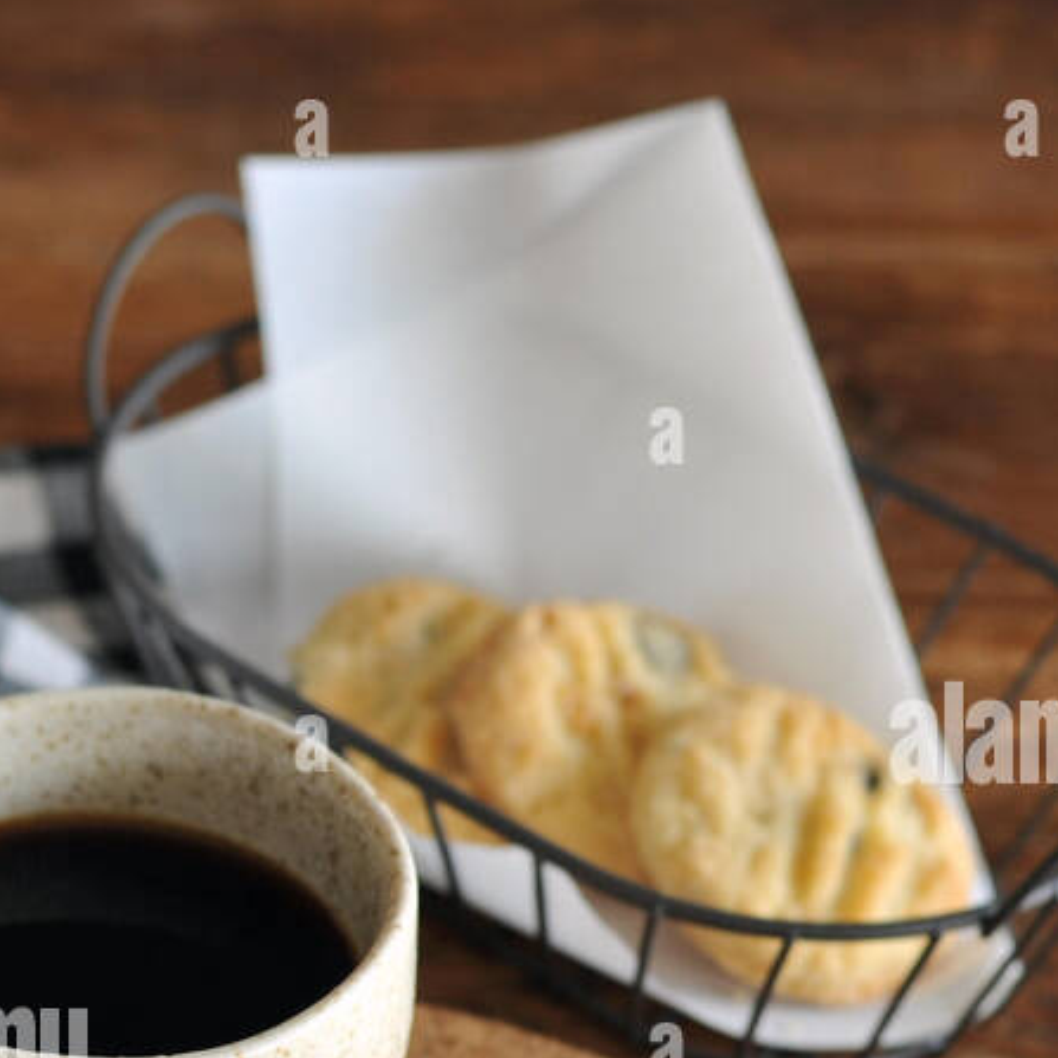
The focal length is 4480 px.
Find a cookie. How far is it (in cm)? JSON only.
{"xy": [798, 836], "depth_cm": 67.4}
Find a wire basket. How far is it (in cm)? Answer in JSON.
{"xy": [955, 637], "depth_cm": 75.2}
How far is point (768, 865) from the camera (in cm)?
67.1
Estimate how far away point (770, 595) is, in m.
0.722
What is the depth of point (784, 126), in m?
0.889
